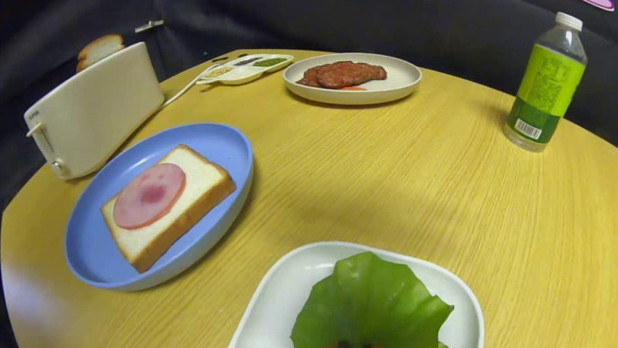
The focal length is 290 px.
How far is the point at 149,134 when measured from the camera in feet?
1.252

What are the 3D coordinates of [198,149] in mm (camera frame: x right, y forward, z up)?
(-117, 289, 35)

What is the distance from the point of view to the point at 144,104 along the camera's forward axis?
403mm

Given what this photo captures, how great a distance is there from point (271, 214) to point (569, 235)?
0.256 metres

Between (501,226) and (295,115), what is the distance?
267 millimetres

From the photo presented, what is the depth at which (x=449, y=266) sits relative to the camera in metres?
0.161

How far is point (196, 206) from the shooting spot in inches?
8.33

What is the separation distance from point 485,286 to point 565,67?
0.881 ft

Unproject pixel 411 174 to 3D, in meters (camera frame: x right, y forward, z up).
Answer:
(0.089, 0.239, 0.002)

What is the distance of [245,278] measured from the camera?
0.568 ft

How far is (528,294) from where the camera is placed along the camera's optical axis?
132mm

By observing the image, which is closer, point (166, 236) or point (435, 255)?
point (435, 255)

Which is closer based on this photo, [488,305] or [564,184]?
[488,305]

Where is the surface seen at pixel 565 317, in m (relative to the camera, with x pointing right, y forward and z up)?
(0.173, 0.110, -0.100)

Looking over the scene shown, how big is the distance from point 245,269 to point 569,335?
9.23 inches

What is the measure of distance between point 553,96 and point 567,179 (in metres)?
0.110

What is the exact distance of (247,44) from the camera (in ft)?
2.627

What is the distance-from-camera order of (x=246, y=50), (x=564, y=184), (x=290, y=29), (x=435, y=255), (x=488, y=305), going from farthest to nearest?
(x=246, y=50)
(x=290, y=29)
(x=564, y=184)
(x=435, y=255)
(x=488, y=305)

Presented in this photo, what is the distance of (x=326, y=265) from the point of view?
0.175 meters

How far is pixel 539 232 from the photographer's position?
172 mm

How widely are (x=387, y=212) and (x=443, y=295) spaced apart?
0.272 feet

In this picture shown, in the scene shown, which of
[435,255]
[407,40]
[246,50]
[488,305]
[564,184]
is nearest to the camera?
[488,305]

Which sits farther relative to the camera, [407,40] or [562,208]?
[407,40]
